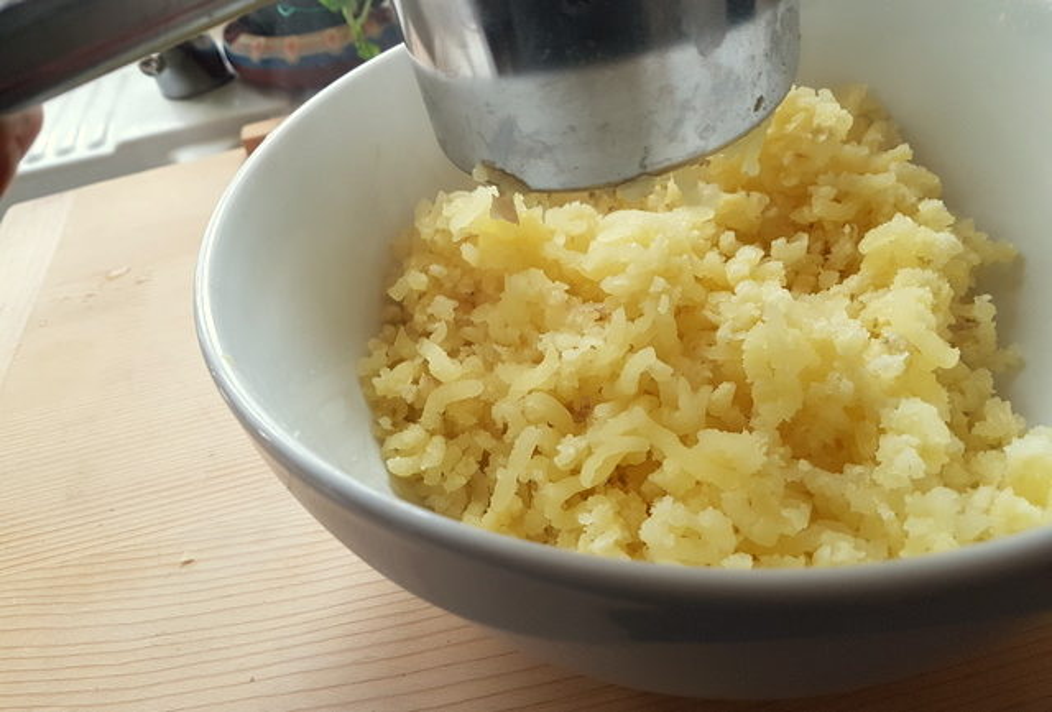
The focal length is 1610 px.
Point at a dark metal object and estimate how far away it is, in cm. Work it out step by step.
Location: (188, 68)
Edge pixels: (142, 71), (229, 64)
Apparent size = sqrt((229 - 142)**2 + (71 - 64)**2) = 87 px
Actual size ~ 6.0 cm
Distance from the camera = focal length * actual size / apparent size = 1610 * 6.0 / 87 = 111.0 cm
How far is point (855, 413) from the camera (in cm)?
67.5
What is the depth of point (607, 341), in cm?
68.9
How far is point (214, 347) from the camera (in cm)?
65.9
